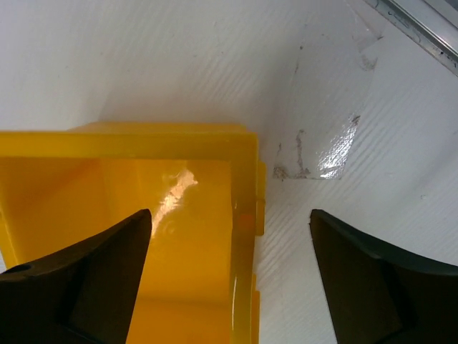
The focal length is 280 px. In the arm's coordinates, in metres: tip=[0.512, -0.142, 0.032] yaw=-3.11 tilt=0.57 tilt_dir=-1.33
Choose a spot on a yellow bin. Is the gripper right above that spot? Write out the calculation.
Yellow bin: at (70, 184)
Where the gripper would land: (241, 183)
Gap right in the picture: about -0.103 m
Gap up in the picture: about 0.005 m
Picture right, in the arm's axes = (cos(yaw), sin(yaw)) = (cos(-3.11), sin(-3.11)) = (-1.000, -0.032)
Picture up, in the arm's axes = (-sin(yaw), cos(yaw)) = (0.032, -1.000)
Move = gap right * picture right + gap up * picture up = -0.103 * (-1.000, -0.032) + 0.005 * (0.032, -1.000) = (0.103, -0.002) m
New position = tip + move = (0.512, -0.142) + (0.103, -0.002) = (0.615, -0.144) m
Length of the move = sqrt(0.103^2 + (-0.002)^2) = 0.103 m
Lined up (within 0.02 m)? 0.103 >= 0.02, so no
